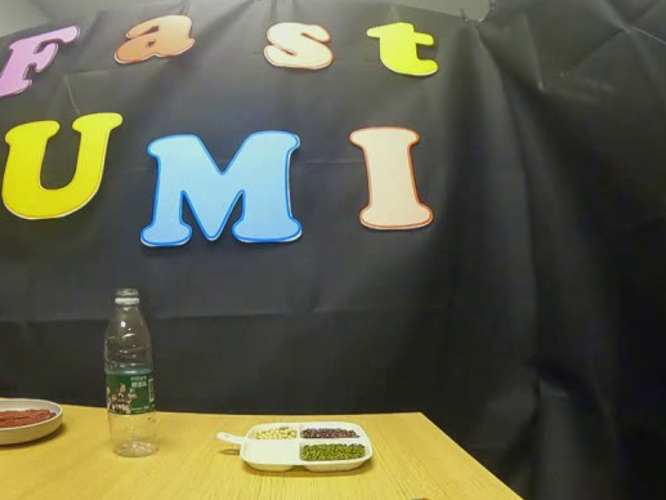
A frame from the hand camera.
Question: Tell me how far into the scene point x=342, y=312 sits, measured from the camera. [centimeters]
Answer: 85.7 cm

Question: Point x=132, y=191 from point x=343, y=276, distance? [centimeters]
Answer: 53.0 cm

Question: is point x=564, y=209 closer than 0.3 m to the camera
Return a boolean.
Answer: false

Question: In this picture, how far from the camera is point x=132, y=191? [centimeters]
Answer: 89.3 cm

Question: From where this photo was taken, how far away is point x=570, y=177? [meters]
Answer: 0.770 m

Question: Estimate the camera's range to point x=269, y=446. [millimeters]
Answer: 434 mm

